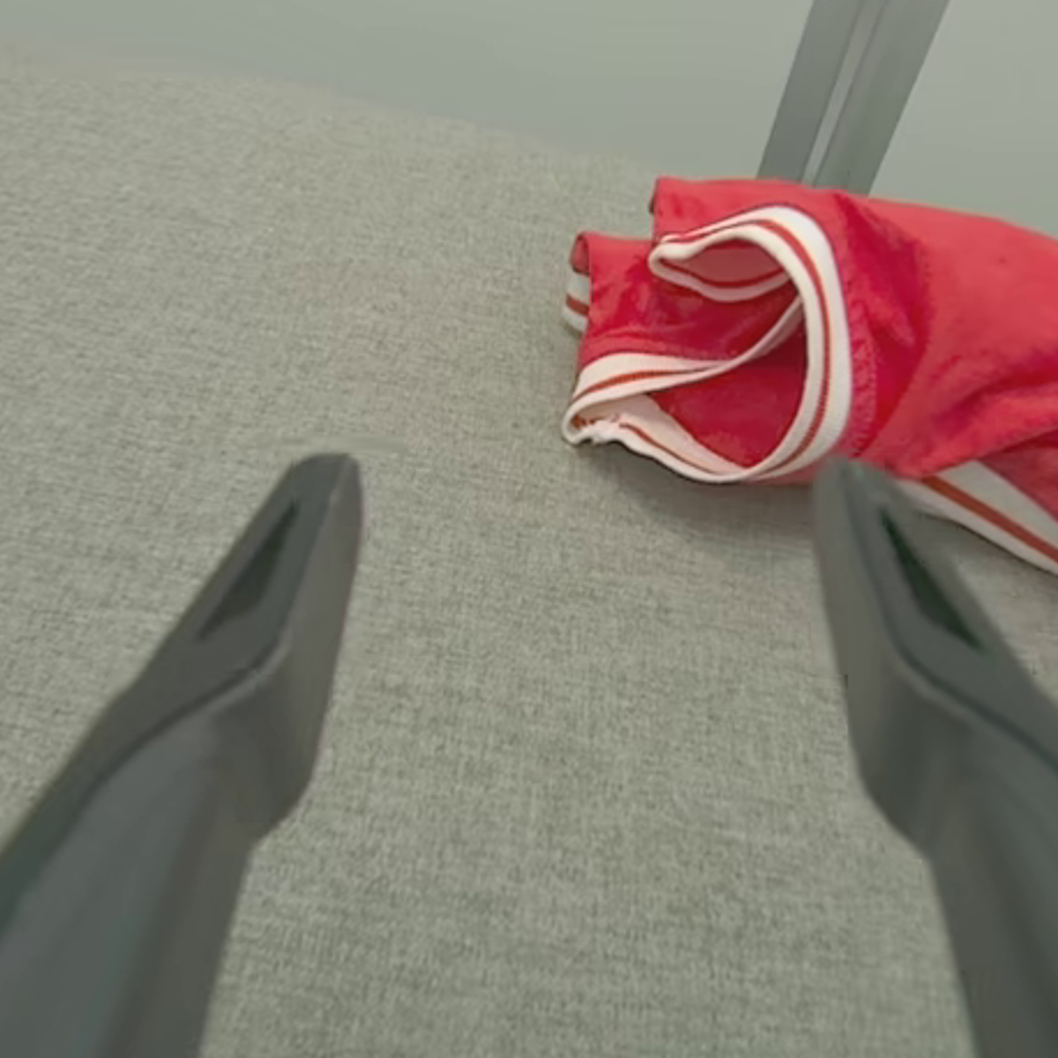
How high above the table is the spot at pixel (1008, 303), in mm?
60 mm
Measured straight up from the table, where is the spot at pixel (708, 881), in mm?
0 mm
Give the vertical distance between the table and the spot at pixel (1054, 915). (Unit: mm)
122 mm
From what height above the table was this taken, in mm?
180 mm
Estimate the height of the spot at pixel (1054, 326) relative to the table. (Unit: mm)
56 mm
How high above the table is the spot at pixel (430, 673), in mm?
0 mm
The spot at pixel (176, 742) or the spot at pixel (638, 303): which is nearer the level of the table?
the spot at pixel (638, 303)
